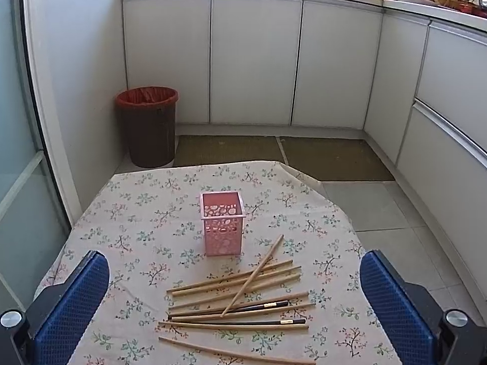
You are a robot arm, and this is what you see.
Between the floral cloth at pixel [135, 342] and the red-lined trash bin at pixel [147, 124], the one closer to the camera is the floral cloth.
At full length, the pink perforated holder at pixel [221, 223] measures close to 12.3 centimeters.
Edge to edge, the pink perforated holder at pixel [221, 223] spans 6.9 centimeters.
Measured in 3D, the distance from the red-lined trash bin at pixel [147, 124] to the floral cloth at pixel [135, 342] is 92.3 centimeters.
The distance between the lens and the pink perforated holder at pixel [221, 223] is 53.2 centimeters.
